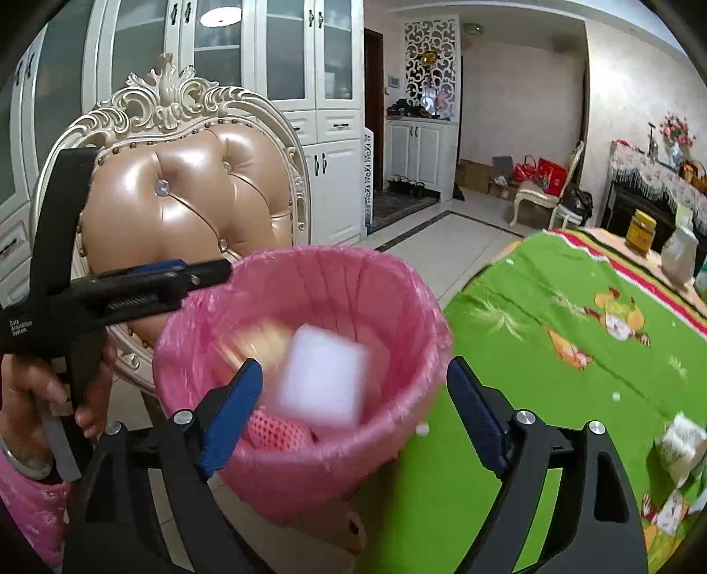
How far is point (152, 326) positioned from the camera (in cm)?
28.7

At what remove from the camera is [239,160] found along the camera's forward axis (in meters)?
0.39

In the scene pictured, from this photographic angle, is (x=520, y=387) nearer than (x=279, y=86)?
Yes

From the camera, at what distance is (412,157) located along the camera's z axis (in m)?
2.95

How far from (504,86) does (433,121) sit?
1413 millimetres

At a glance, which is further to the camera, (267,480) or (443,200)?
(443,200)

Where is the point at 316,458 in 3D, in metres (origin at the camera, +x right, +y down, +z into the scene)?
(-0.021, 0.088, 0.123)

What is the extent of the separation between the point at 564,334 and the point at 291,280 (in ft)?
1.06

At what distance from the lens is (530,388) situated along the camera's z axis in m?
0.19

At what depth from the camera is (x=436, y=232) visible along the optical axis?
2325 millimetres

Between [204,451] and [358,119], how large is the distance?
6.357 ft

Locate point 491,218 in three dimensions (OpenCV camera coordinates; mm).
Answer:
(1491, -804, 2662)

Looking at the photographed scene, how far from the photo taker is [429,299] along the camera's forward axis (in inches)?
8.76

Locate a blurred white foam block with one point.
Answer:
(325, 380)

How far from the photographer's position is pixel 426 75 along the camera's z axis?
8.120 ft

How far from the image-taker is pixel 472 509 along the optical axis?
0.12m

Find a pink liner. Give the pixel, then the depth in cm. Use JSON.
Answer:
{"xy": [309, 274], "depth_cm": 31.7}

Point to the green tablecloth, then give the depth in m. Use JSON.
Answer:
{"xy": [553, 353], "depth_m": 0.216}

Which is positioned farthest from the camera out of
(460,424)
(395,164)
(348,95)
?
(395,164)

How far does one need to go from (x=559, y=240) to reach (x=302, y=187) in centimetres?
55.7
